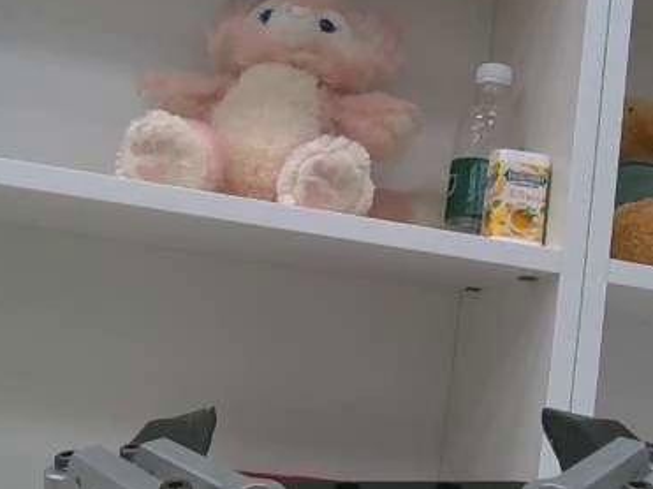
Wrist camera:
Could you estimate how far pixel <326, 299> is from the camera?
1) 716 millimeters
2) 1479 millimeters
1) 716 millimeters
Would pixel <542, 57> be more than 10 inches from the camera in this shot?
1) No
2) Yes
2) Yes
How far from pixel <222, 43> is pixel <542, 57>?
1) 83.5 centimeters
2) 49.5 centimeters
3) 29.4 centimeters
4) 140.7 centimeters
3) 29.4 centimeters
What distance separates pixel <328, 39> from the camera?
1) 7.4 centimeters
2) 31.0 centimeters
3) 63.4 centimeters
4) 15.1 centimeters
3) 63.4 centimeters
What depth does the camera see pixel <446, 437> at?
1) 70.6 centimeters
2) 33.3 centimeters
1) 70.6 centimeters
